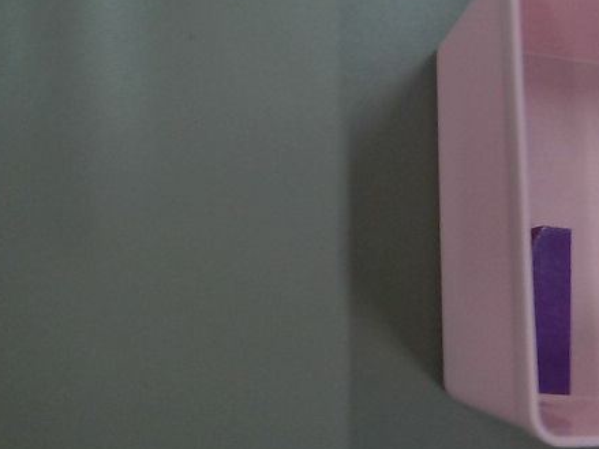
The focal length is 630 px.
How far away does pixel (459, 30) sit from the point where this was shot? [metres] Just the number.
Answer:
0.37
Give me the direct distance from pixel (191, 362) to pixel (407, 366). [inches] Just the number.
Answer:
5
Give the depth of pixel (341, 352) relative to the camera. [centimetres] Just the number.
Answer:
36
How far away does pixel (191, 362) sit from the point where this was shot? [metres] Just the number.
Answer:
0.34
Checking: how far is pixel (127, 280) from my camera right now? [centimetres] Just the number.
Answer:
34
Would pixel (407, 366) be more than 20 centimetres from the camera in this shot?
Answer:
Yes
